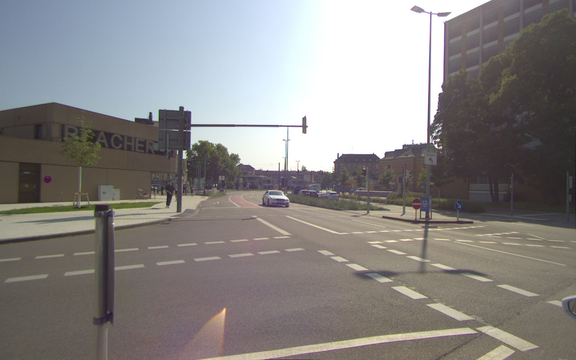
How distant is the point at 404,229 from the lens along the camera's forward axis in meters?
11.2

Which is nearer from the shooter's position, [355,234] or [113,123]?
[355,234]

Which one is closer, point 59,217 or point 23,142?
point 59,217

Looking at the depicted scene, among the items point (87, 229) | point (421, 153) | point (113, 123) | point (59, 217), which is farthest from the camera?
point (113, 123)

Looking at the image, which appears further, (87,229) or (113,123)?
(113,123)

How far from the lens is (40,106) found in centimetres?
2342

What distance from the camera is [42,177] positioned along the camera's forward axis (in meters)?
22.5

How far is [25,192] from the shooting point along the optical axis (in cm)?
2180

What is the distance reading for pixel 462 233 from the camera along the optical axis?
11196 millimetres

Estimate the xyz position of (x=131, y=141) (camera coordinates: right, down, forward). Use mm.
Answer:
(-15772, -3893, 29437)

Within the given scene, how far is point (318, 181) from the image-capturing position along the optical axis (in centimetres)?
5818

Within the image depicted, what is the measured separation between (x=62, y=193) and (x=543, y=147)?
144 ft

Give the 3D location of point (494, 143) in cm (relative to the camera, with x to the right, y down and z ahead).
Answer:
(2103, -383, 3045)

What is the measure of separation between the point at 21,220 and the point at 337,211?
52.8 ft

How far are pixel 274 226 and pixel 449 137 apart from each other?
1256 inches

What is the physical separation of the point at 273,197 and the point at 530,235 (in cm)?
1748

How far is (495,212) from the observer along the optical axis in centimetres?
2568

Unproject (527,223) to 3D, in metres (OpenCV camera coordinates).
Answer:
(13.13, 2.23, 16.36)

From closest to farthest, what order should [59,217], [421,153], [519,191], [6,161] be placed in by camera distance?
[59,217] < [421,153] < [6,161] < [519,191]

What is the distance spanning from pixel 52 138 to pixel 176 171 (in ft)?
42.8

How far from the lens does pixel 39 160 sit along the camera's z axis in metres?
22.3

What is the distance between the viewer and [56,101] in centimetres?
2327

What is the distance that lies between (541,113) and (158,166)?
39041mm
